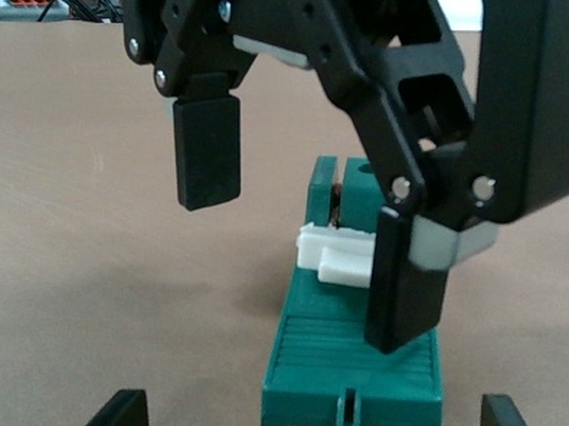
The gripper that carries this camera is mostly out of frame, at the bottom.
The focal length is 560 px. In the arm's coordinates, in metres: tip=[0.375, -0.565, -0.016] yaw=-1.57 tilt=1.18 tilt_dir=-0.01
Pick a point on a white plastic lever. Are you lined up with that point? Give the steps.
White plastic lever: at (333, 254)
Spot straight below the gripper: (316, 424)
Gap right in the image ≈ 0.004 m
Gap up in the image ≈ 0.013 m
Image right, in the arm's axes = (cos(yaw), sin(yaw)) = (cos(-1.57), sin(-1.57)) = (0.001, -1.000)
Image up, in the arm's axes = (-sin(yaw), cos(yaw)) = (1.000, 0.001)
Move = gap right × image right + gap up × image up = 0.004 × (0.001, -1.000) + 0.013 × (1.000, 0.001) = (0.013, -0.004) m
Goal = tip + move = (0.375, -0.565) + (0.013, -0.004) = (0.388, -0.569) m
Distance to move = √(0.013² + (-0.004)²) = 0.014 m
Lined up (within 0.02 m)? 0.014 < 0.02, so yes
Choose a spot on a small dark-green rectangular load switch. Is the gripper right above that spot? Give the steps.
Small dark-green rectangular load switch: at (355, 366)
Spot straight below the gripper: (316, 424)
Gap right in the image ≈ 0.010 m
Gap up in the image ≈ -0.012 m (measured in the arm's xy plane; from this camera angle, the point appears above the landing spot)
Image right, in the arm's axes = (cos(yaw), sin(yaw)) = (cos(-1.57), sin(-1.57)) = (0.001, -1.000)
Image up, in the arm's axes = (-sin(yaw), cos(yaw)) = (1.000, 0.001)
Move = gap right × image right + gap up × image up = 0.010 × (0.001, -1.000) + (-0.012) × (1.000, 0.001) = (-0.012, -0.010) m
Goal = tip + move = (0.375, -0.565) + (-0.012, -0.010) = (0.363, -0.575) m
Distance to move = √((-0.012)² + (-0.010)²) = 0.016 m
Lined up (within 0.02 m)? 0.016 < 0.02, so yes
